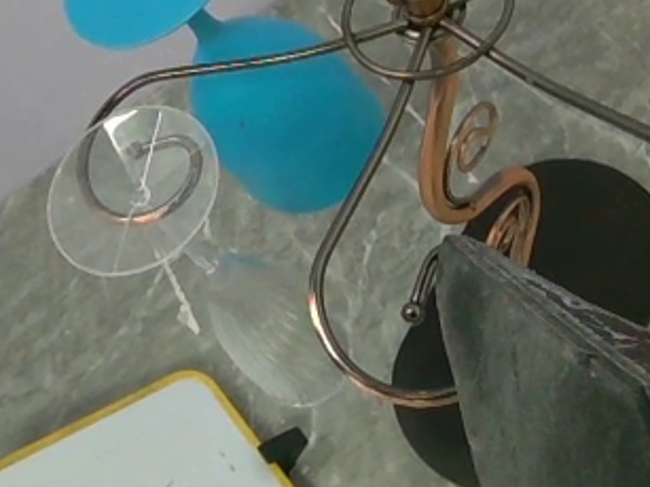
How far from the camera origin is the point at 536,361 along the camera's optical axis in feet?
0.359

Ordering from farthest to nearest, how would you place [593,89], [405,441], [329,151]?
[593,89] > [405,441] > [329,151]

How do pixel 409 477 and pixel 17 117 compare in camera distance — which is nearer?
pixel 409 477

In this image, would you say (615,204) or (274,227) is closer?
(615,204)

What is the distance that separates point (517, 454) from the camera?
0.118 metres

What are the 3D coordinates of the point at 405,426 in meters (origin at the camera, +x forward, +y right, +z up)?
(0.529, 0.047, -0.109)

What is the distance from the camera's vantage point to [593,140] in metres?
0.582

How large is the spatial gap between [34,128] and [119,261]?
479 mm

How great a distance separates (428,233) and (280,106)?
0.234m

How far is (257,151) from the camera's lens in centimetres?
38.3

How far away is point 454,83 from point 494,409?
0.654 ft

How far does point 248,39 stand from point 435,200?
0.104m

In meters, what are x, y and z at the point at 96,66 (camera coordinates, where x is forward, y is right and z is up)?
(0.667, -0.191, 0.147)

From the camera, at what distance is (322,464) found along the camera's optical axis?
55.3 centimetres

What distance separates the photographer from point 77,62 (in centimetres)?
65.2

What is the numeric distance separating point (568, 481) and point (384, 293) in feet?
1.574

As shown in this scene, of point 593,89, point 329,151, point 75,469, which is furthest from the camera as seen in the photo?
point 593,89

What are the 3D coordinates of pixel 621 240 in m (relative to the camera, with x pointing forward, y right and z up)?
(0.536, 0.179, 0.004)

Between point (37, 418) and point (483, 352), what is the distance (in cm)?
56.9

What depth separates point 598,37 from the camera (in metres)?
0.610

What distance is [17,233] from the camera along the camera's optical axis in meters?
0.701

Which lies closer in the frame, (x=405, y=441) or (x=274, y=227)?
(x=405, y=441)

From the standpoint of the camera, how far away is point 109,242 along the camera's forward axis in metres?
0.256
